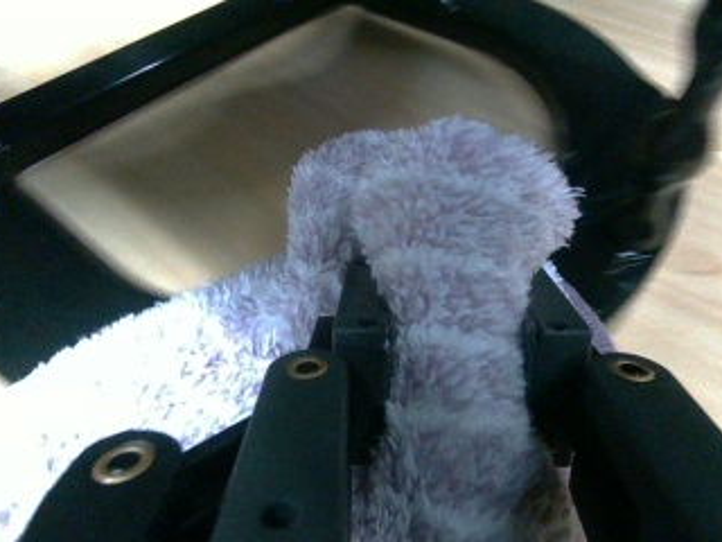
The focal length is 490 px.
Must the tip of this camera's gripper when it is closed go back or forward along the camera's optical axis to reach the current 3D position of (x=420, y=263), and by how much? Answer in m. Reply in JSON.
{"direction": "back", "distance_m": 0.023}

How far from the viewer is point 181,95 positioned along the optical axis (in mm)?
224

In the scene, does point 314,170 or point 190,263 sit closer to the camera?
point 314,170

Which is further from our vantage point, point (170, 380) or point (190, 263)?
point (190, 263)

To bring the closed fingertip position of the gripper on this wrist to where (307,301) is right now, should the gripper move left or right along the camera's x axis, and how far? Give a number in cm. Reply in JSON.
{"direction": "left", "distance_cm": 2.8}

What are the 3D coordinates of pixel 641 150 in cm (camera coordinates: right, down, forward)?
(7.1, -3.1, 11.9)

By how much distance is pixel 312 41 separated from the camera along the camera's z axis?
0.25 m

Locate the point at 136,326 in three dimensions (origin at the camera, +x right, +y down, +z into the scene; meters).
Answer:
(-0.053, 0.013, 0.120)

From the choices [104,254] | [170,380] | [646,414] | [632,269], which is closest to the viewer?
[646,414]

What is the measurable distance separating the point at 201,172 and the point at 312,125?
0.05 m

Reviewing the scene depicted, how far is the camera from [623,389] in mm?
64

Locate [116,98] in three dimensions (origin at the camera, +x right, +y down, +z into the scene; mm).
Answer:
(-105, -74, 216)

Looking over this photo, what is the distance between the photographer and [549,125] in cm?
19.6

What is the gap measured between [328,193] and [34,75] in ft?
0.69

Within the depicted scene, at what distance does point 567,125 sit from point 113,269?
0.577 ft

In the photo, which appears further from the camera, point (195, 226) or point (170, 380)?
point (195, 226)

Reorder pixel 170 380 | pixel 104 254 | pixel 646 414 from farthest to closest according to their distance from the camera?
pixel 104 254 → pixel 170 380 → pixel 646 414

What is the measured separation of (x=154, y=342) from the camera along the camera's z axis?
4.49 inches

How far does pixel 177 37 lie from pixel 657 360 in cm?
23.9

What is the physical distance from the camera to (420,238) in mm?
92

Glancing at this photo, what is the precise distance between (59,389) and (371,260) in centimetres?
6.9

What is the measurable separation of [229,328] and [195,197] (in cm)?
8.3

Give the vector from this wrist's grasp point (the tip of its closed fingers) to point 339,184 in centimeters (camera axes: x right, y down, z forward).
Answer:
(-2.1, -2.6, 0.3)

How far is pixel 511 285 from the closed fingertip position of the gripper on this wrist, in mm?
29

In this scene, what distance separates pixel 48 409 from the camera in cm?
10.0

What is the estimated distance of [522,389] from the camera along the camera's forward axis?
0.255 feet

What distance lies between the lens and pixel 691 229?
0.16 meters
